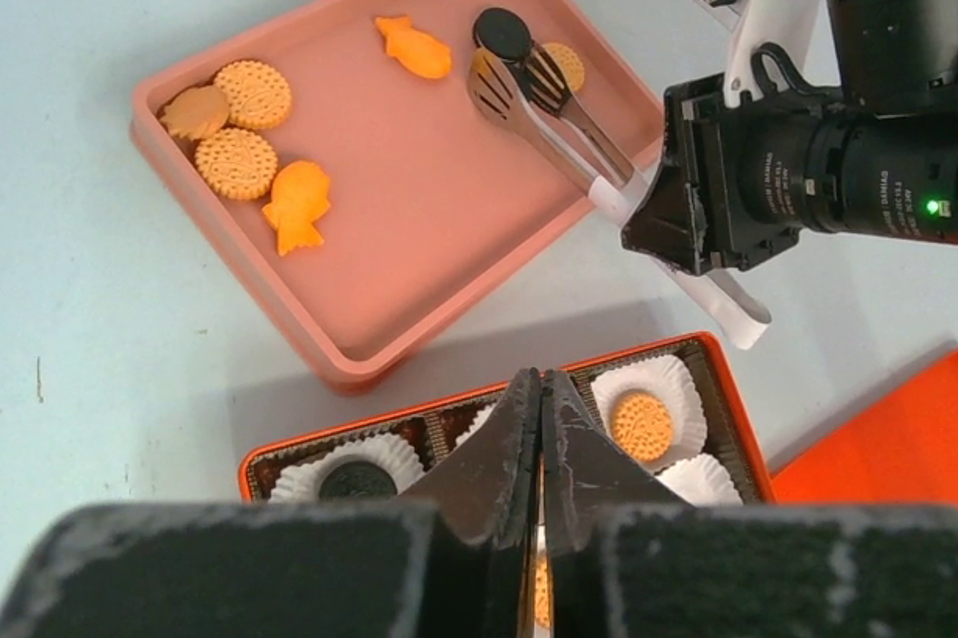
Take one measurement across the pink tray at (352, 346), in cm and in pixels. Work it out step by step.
Real size ≈ 23.4 cm
Edges: (304, 6), (513, 273)
Size in pixels = √((513 − 304)² + (273 − 6)²) = 339 px
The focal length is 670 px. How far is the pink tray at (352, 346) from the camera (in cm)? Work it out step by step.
Distance = focal length × real size ÷ size in pixels = 670 × 23.4 ÷ 339 = 46.2 cm
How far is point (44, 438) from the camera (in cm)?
35.4
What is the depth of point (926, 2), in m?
0.222
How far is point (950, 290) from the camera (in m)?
0.688
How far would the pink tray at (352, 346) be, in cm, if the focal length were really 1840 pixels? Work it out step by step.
Distance = focal length × real size ÷ size in pixels = 1840 × 23.4 ÷ 339 = 127.0 cm
